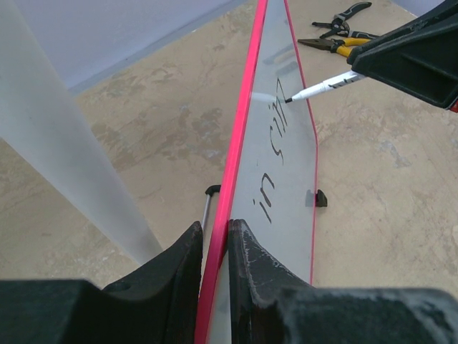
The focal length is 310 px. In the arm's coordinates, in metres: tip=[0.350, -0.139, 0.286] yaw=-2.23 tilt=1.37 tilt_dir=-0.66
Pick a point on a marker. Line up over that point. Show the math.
Marker: at (351, 77)
Where the gripper would land: (220, 225)
Error right in the picture ≈ 0.105 m
Error up in the picture ≈ 0.143 m
Picture right, in the arm's axes = (cos(yaw), sin(yaw)) = (cos(-2.23), sin(-2.23)) = (-0.612, -0.790)
Picture up, in the arm's axes = (-sin(yaw), cos(yaw)) = (0.790, -0.612)
Move = error right × picture right + error up × picture up = 0.105 × (-0.612, -0.790) + 0.143 × (0.790, -0.612) = (0.049, -0.170) m
Target = tip + move = (0.350, -0.139) + (0.049, -0.170) = (0.399, -0.309) m
Distance to move = √(0.049² + (-0.170)²) = 0.177 m
Already lined up (within 0.02 m)? 0.177 ≥ 0.02, so no
